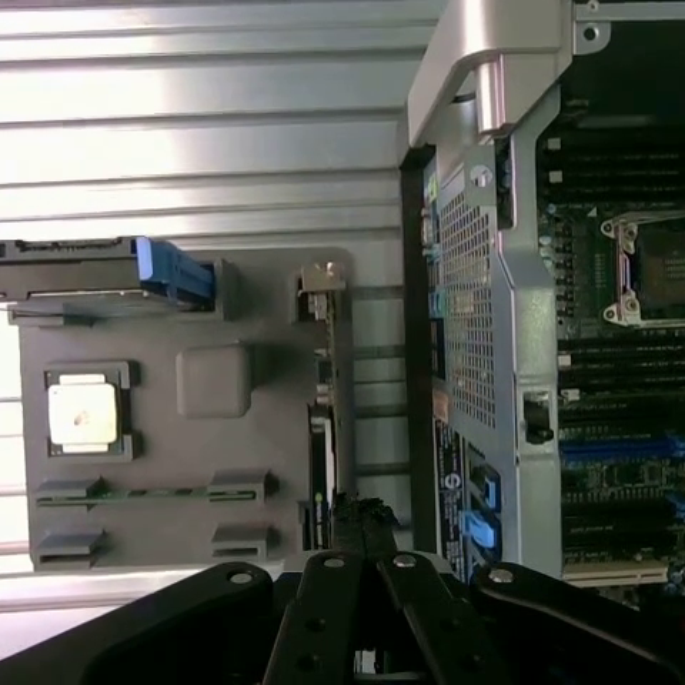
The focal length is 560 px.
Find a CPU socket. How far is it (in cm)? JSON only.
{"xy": [677, 257], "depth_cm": 36.2}
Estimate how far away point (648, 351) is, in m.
0.364
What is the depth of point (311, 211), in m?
0.375
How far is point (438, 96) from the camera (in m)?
0.250
